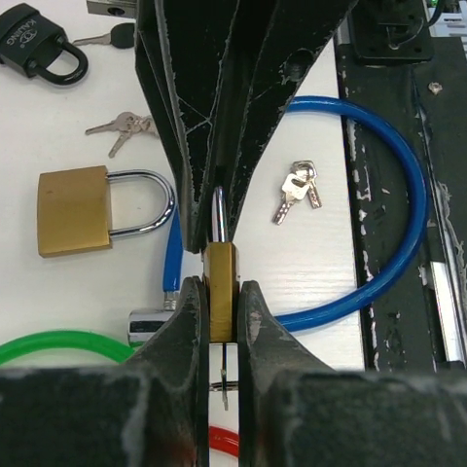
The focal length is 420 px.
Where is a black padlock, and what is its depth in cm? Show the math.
Location: (24, 41)
Opposite edges: (21, 72), (55, 24)
Apparent size = √((55 − 21)² + (72 − 24)²) = 59 px
True size ≈ 5.2 cm
Distance from the camera = focal length × true size ÷ apparent size = 420 × 5.2 ÷ 59 = 37.0 cm
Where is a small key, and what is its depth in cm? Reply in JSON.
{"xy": [297, 185], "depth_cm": 32.6}
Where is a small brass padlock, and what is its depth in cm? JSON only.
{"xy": [76, 231], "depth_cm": 29.9}
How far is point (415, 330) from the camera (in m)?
0.285
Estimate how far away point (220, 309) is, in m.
0.117
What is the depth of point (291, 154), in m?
0.340
